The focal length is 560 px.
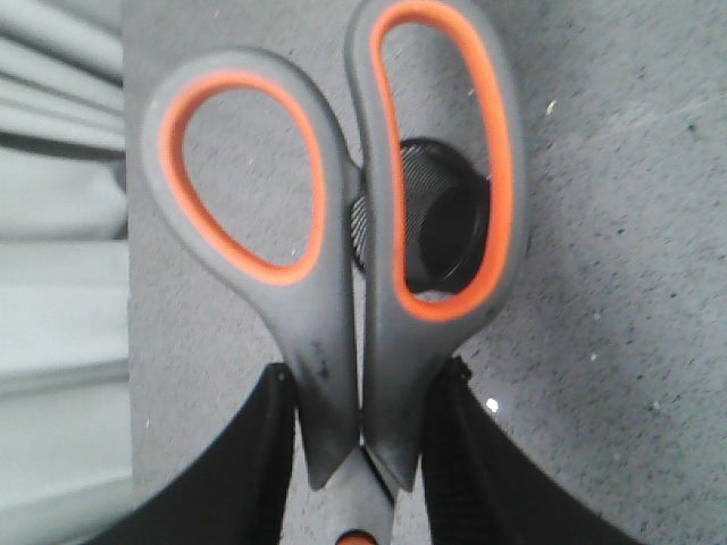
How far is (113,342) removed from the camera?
583mm

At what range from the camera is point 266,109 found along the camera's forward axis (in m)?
0.54

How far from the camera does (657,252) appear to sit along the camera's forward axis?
1.107ft

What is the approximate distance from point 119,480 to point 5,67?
1.404ft

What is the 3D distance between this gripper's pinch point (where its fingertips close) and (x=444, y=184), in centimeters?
26.5

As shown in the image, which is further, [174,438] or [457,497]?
[174,438]

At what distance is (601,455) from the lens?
337 mm

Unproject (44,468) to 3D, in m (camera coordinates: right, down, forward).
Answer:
(-0.277, 0.190, 0.490)

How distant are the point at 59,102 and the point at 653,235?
583 millimetres

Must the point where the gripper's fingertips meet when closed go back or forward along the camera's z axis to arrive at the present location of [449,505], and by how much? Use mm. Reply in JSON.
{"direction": "back", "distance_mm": 28}

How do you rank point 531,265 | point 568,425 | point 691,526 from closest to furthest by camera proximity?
point 691,526
point 568,425
point 531,265

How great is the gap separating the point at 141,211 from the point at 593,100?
18.31 inches

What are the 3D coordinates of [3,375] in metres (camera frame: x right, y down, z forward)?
(-0.320, 0.112, 0.502)

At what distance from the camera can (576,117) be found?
0.38m

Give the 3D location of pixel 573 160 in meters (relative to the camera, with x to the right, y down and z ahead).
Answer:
(0.138, -0.059, 0.373)

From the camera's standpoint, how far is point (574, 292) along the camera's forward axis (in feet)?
1.18

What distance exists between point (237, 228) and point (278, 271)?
43.9 centimetres

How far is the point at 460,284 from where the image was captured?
330 millimetres

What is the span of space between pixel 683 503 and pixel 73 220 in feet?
1.99

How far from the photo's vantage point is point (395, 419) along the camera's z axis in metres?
0.11

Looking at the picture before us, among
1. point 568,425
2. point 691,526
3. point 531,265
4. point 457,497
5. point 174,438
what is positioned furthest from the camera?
point 174,438

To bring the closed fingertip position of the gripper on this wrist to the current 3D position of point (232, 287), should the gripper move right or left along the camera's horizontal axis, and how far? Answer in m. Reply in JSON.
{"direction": "left", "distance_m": 0.025}

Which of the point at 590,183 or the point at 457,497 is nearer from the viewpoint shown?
the point at 457,497

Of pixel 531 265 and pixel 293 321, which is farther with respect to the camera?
pixel 531 265

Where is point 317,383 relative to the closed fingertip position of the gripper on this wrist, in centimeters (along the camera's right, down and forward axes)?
(-0.9, -0.7, -0.8)

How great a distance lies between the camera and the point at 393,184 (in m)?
0.11

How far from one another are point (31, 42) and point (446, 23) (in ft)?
2.15
